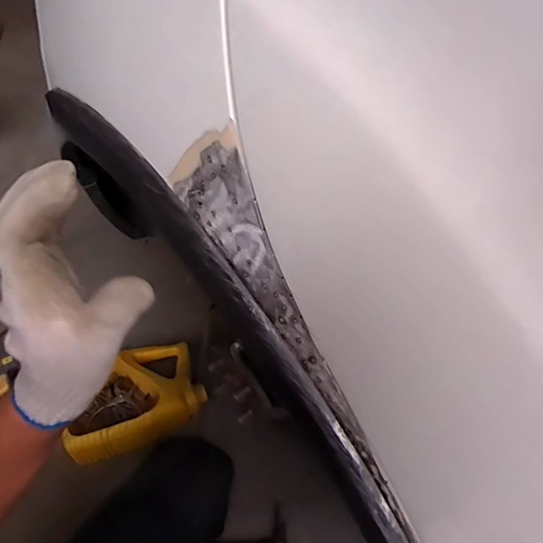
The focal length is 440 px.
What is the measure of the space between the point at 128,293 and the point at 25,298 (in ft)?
0.202

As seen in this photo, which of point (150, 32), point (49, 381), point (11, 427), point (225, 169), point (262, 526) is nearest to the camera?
point (225, 169)

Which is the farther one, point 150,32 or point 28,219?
point 150,32

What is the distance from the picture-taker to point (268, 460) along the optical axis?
37.47 inches

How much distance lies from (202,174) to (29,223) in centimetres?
10.1

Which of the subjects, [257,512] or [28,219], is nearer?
[28,219]

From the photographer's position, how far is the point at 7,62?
5.157ft

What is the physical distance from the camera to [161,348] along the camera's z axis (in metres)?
1.053

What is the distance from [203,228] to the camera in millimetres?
270

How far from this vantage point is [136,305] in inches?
9.72

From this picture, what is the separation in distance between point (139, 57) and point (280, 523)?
824mm

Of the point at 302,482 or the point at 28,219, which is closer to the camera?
the point at 28,219

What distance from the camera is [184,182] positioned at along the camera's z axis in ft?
0.883

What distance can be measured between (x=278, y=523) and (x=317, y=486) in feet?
0.355

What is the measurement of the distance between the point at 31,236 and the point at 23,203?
1.9 centimetres

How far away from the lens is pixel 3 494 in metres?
0.361

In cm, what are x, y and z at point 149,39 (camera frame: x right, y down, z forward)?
(-15.6, -29.5, 55.6)

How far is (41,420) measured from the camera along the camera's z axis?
0.292 m

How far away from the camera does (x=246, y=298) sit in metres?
0.258

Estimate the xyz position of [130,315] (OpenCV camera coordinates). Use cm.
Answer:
(-8.0, 2.5, 24.9)

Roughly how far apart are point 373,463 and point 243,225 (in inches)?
6.25

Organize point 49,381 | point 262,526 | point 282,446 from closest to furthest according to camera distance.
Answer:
1. point 49,381
2. point 262,526
3. point 282,446

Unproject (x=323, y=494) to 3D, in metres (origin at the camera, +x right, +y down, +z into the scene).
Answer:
(0.105, 0.449, 0.879)
